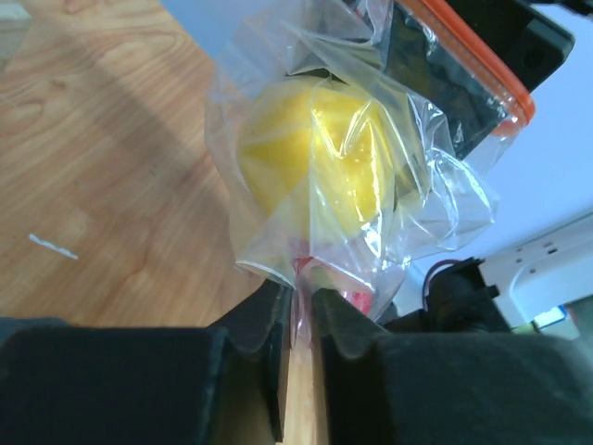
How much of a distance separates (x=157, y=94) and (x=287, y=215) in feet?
0.95

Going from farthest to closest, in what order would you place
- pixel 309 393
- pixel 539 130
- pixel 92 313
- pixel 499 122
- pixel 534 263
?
pixel 539 130
pixel 534 263
pixel 309 393
pixel 92 313
pixel 499 122

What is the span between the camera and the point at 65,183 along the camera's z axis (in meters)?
0.22

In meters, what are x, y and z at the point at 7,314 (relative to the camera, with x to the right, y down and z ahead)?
(-0.137, 0.041, 0.167)

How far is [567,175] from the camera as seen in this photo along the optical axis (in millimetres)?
618

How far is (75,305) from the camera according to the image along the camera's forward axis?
19.3 centimetres

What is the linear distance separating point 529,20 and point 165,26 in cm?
41.4

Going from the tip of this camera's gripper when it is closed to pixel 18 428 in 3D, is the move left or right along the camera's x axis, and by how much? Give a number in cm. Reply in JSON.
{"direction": "left", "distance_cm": 2.2}

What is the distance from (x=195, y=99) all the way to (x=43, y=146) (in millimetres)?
206

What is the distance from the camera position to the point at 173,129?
34.2 cm

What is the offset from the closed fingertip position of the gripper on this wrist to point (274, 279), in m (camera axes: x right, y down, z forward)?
(-0.008, -0.001, -0.028)

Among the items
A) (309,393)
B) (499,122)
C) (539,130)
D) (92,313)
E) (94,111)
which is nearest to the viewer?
(499,122)

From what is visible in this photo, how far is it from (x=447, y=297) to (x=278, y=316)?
0.33 meters

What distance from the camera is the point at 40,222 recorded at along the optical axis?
0.20 m

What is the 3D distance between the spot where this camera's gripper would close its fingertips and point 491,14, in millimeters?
143

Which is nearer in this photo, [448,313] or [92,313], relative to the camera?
[92,313]

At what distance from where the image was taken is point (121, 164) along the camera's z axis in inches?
10.59

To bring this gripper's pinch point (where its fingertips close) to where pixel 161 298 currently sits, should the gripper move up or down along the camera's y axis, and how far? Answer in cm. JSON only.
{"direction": "down", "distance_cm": 2.9}

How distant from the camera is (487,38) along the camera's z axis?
6.54 inches

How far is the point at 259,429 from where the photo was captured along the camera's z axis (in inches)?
2.79

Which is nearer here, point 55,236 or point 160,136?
point 55,236

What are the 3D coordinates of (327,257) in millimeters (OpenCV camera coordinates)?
(9, 11, 128)

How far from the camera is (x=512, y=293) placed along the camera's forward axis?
1.143 feet

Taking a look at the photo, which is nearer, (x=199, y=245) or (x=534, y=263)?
(x=199, y=245)

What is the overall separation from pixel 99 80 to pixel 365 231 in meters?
0.28

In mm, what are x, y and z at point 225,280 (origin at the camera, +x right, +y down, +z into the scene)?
(-62, 44, 295)

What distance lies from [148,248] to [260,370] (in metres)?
0.21
